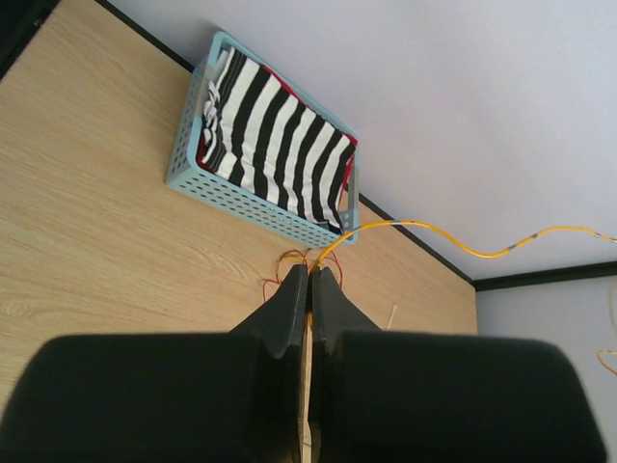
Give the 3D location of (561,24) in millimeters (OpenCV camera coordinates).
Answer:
(296, -244, 438)

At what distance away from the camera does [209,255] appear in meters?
0.489

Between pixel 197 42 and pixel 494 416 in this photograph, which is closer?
pixel 494 416

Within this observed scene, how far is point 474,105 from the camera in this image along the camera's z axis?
0.563m

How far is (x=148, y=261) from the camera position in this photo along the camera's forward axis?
1.413 feet

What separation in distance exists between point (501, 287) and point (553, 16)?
83.7 centimetres

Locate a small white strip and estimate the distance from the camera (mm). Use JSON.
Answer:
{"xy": [390, 320], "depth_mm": 750}

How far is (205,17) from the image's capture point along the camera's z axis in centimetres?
48.9

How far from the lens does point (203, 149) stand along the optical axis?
0.418 m

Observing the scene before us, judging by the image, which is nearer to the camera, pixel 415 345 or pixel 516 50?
pixel 415 345

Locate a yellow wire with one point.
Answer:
(435, 229)

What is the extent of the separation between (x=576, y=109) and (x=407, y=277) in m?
0.437

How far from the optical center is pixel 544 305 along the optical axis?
1010mm

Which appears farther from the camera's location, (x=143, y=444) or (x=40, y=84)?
(x=40, y=84)

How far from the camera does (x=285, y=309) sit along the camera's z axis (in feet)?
0.314

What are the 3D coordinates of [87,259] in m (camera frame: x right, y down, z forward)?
(-0.228, 0.028, 0.386)

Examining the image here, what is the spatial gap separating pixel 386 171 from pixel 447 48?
0.916 ft

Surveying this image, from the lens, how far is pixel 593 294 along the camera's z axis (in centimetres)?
94.3

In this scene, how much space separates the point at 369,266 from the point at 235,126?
387 millimetres
